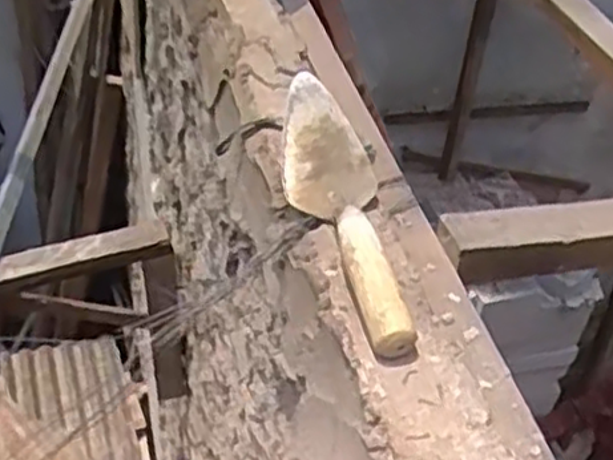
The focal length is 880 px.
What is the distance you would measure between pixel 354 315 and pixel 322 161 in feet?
0.546

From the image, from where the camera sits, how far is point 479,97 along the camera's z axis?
2.707 meters

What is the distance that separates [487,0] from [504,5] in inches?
3.32

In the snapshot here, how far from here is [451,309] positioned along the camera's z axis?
30.48 inches

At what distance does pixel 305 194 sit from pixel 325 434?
215 mm

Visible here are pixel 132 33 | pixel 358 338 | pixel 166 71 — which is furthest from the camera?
pixel 132 33

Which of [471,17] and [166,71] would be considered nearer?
[166,71]

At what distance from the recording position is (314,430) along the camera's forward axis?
2.440 ft

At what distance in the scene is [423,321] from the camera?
2.345 ft

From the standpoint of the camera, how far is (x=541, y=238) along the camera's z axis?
83.2 cm

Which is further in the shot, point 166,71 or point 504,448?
point 166,71

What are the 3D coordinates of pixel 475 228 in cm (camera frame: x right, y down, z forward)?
(16.1, -0.2, 83.1)

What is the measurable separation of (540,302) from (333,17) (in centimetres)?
163.8

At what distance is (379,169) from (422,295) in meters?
0.146

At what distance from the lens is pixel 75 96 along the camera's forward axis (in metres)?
2.773

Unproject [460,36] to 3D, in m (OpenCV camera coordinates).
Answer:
(0.454, -0.569, 2.554)

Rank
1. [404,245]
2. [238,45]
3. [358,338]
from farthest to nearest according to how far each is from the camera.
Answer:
1. [238,45]
2. [404,245]
3. [358,338]

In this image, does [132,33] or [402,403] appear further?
[132,33]

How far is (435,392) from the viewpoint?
654 millimetres

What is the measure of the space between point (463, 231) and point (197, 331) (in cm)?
87.3

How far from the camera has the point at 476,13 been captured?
241.2 centimetres

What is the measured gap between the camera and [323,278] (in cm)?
73.4

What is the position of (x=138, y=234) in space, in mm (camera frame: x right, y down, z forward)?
(-295, 8, 1561)
